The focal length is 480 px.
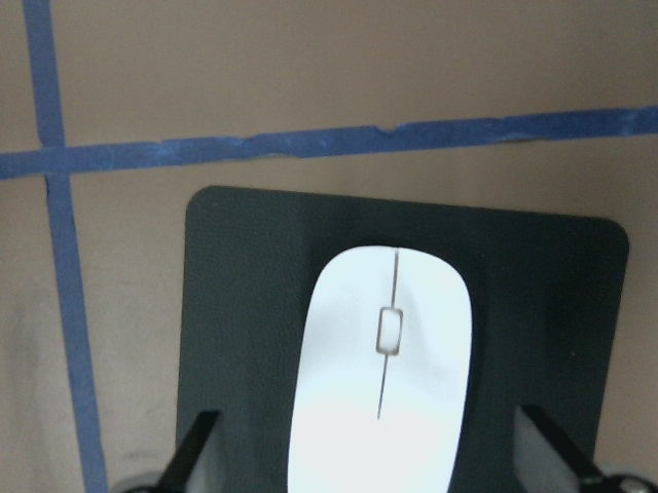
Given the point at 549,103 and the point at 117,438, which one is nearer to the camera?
the point at 549,103

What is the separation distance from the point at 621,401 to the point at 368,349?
10.2 centimetres

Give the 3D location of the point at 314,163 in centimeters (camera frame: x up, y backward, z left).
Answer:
(3.1, -17.6, 0.6)

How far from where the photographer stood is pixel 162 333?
0.186m

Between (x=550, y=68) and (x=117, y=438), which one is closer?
(x=550, y=68)

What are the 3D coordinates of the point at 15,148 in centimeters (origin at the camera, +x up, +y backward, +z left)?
(3.7, -17.9, 11.9)

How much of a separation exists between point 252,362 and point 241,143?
84 mm

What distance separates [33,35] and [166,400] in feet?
0.480

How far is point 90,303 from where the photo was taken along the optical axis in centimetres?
18.6

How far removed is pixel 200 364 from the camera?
0.187 metres

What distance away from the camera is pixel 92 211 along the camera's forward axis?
181 millimetres

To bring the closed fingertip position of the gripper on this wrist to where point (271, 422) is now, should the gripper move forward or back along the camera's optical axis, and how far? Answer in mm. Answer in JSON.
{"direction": "forward", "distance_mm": 28}

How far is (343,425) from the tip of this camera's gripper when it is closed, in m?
0.017

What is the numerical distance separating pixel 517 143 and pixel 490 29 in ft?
0.135

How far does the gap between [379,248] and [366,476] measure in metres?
0.085

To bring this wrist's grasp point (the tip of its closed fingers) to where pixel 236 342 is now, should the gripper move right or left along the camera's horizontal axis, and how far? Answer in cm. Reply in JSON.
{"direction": "left", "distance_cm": 4.8}

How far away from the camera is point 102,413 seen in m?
0.191

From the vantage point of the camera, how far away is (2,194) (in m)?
0.182

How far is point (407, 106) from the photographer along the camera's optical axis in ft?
0.566

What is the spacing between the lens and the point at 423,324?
0.168 meters

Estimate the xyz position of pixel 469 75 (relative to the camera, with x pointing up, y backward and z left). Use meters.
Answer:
(0.061, -0.171, -0.049)

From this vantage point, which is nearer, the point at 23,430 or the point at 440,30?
the point at 440,30

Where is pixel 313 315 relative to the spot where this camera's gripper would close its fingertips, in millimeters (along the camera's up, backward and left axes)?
(33, -12, 18)

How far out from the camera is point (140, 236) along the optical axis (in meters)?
0.182
